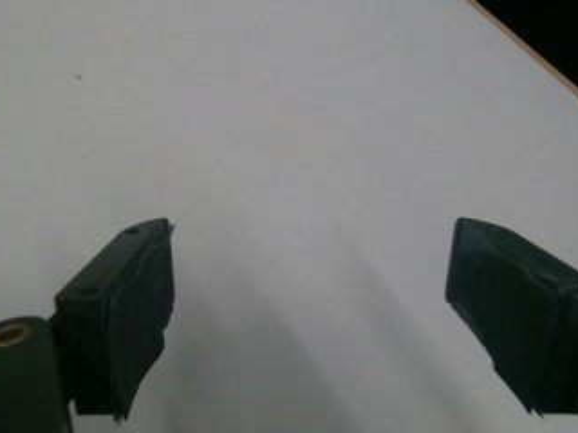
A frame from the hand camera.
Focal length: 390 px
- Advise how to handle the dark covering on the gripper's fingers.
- Handle it gently, since its edges look ragged and could tear further.
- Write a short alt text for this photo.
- Open gripper above an empty white table
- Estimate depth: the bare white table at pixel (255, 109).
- The image puts the bare white table at pixel (255, 109) at a depth of 0.184 m.
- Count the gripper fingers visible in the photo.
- Two
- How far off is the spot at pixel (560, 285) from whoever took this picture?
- From where the picture was taken, the spot at pixel (560, 285) is about 0.067 m away.
